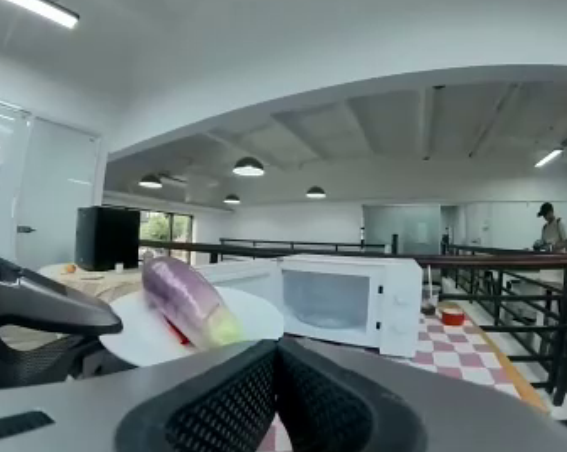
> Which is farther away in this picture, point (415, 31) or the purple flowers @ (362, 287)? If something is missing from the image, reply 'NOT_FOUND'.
NOT_FOUND
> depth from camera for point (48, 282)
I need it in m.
0.12 metres.
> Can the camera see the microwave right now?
Yes.
